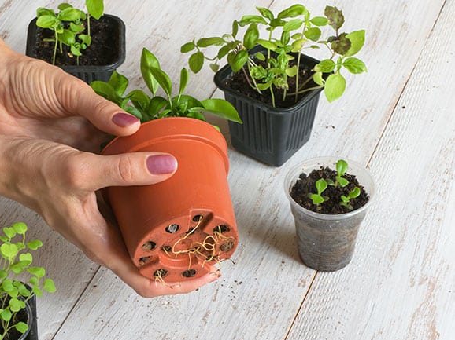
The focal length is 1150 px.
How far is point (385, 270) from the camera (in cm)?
86.4
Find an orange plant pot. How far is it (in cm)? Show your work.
Pixel: (178, 202)
Edges: (176, 280), (178, 117)
Size in the image = √((178 − 176)² + (280 − 117)²) = 163 px
True size ≈ 10.6 cm
Depth = focal length × true size ÷ size in the image = 1150 × 10.6 ÷ 163 = 74.8 cm
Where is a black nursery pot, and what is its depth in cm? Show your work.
Pixel: (269, 121)
Edges: (214, 82), (307, 141)
Size in the image = √((307 − 214)² + (141 − 82)²) = 110 px
True size ≈ 8.7 cm
Depth = focal length × true size ÷ size in the image = 1150 × 8.7 ÷ 110 = 91.0 cm
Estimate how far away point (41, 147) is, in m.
0.759
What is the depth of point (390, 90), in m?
0.985
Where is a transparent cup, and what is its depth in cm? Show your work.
Pixel: (327, 228)
Edges: (324, 270), (331, 156)
Size in the image = √((331 − 324)² + (270 − 156)²) = 114 px
True size ≈ 8.4 cm
Depth = focal length × true size ÷ size in the image = 1150 × 8.4 ÷ 114 = 84.7 cm
